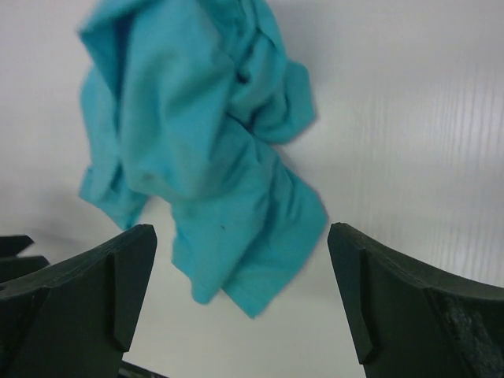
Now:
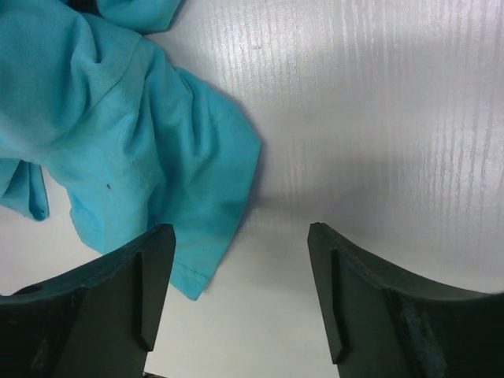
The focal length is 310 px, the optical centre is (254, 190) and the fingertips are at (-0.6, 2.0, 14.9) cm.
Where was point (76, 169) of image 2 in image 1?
[197, 212]
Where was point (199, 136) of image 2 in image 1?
[291, 208]
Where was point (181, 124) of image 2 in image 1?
[283, 199]
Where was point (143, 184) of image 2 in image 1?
[254, 230]
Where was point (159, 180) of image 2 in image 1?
[261, 230]
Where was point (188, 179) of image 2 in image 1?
[275, 232]
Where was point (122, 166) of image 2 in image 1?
[247, 217]
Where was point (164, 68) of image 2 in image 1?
[281, 168]
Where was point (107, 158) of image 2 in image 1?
[233, 210]
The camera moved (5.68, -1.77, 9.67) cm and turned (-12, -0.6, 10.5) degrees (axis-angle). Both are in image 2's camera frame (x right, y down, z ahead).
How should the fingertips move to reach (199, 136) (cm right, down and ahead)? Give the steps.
Same point in image 1: (291, 208)
Lens distortion: small
Without the rotation = (291, 208) rotated by (12, 0.6, -10.5) degrees = (291, 136)
Parallax in x = 291 − 199 = 92 px
Pixels from centre = 291 − 254 = 37 px
Depth = (focal length × move right − pixels from centre × move ahead) ÷ parallax = (310 × 5.68 − 37 × 9.67) ÷ 92 = (1760.8 − 357.79) ÷ 92 = 1403.01 ÷ 92 = 15.3 cm
Right of the camera = (x − centre x) × depth ÷ focal length = (199 − 254) × 15.3 ÷ 310 = -2.7 cm
Down from the camera = (y − centre y) × depth ÷ focal length = (136 − 190) × 15.3 ÷ 310 = -2.7 cm
Offset = (right, down, depth) − fingertips = (-2.7, -2.7, 15.3) − (-0.6, 2.0, 14.9) = (-2.1, -4.7, 0.4) cm
Between the fingers? no
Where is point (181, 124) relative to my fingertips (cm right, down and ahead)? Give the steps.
Same point in image 1: (283, 199)
Lens distortion: small
Without the rotation = (283, 199) rotated by (12, 0.6, -10.5) degrees = (282, 128)
Parallax in x = 282 − 181 = 101 px
Pixels from centre = 282 − 254 = 28 px
Depth = (focal length × move right − pixels from centre × move ahead) ÷ parallax = (310 × 5.68 − 28 × 9.67) ÷ 101 = (1760.8 − 270.76) ÷ 101 = 1490.04 ÷ 101 = 14.8 cm
Right of the camera = (x − centre x) × depth ÷ focal length = (181 − 254) × 14.8 ÷ 310 = -3.5 cm
Down from the camera = (y − centre y) × depth ÷ focal length = (124 − 190) × 14.8 ÷ 310 = -3.2 cm
Offset = (right, down, depth) − fingertips = (-3.5, -3.2, 14.8) − (-0.6, 2.0, 14.9) = (-2.9, -5.2, -0.1) cm
Between the fingers? no
